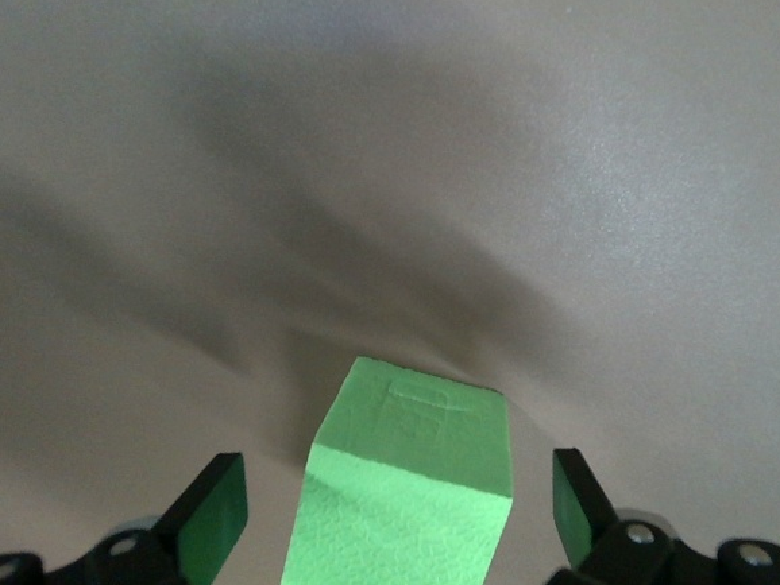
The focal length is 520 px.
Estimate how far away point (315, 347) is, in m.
0.20
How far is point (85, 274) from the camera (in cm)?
20.3
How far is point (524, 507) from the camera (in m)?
0.21
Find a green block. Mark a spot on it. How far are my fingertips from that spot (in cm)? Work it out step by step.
Where the fingertips would meet: pixel (400, 456), depth ≈ 16.4 cm
Green block: pixel (406, 499), depth ≈ 14.4 cm
Forward = object depth - fingertip depth = 14.4 - 16.4 = -2.0 cm
Right of the fingertips ≈ 0.3 cm
Down from the fingertips ≈ 0.5 cm
Total distance = √(forward² + right² + down²) = √((-2.0)² + 0.3² + 0.5²) = 2.1 cm
